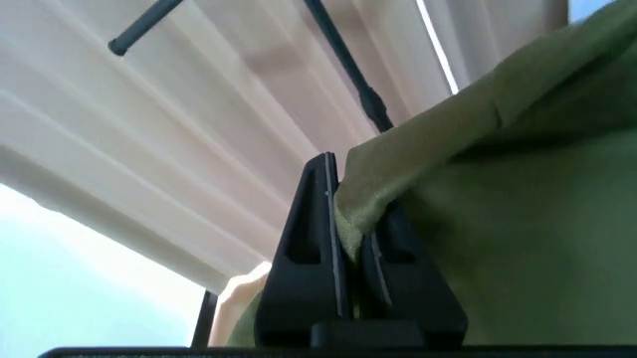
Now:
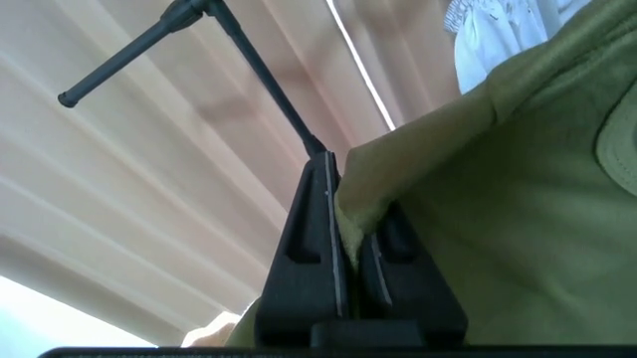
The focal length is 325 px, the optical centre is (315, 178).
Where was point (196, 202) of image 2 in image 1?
[241, 155]
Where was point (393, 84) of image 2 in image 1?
[459, 31]
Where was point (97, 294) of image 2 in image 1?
[150, 238]
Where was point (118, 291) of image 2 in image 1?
[169, 236]
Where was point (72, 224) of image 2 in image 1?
[126, 172]
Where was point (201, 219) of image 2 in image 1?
[245, 172]
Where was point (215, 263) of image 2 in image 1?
[258, 215]
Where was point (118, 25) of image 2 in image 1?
out of view
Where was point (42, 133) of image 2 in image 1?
[95, 83]
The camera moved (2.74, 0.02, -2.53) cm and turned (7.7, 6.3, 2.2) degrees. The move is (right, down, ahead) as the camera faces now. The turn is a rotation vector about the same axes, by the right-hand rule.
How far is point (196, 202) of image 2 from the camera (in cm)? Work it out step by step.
Match in image 1: (241, 155)
Lens distortion: small
With the camera's turn undone = (241, 155) rotated by (-7.7, -6.3, -2.2) degrees = (202, 202)
Shift in x = 202 − 196 = 6 px, too small to triangulate
Estimated depth ≈ 92.3 cm
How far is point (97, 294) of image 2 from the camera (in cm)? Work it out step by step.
Match in image 1: (150, 238)
Lens distortion: small
With the camera's turn undone = (150, 238) rotated by (-7.7, -6.3, -2.2) degrees = (98, 298)
Shift in y = 298 − 294 = 4 px, too small to triangulate
Estimated depth ≈ 118.4 cm
